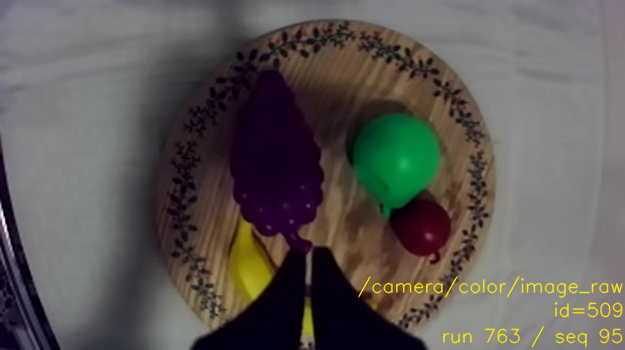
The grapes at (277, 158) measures 0.059 m across.
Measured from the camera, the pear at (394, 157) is 0.243 m away.
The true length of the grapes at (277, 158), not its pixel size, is 0.111 m.
